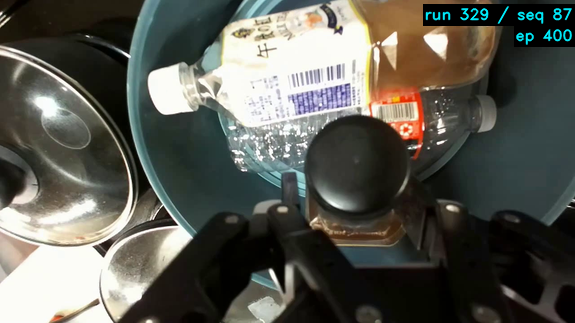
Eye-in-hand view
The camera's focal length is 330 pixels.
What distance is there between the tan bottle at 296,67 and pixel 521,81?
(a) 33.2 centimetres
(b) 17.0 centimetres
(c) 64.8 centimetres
b
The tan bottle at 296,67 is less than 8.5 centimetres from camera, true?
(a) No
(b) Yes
a
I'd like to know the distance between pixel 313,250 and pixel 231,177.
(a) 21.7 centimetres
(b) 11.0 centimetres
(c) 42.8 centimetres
a
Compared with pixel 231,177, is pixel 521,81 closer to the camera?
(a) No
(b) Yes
b
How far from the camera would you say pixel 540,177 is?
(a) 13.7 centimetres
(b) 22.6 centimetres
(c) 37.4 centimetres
b
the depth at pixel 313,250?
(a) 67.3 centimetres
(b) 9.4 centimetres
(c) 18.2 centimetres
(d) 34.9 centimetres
b
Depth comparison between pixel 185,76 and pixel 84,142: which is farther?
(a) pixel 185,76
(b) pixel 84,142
b
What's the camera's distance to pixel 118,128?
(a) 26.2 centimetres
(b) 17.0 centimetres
a
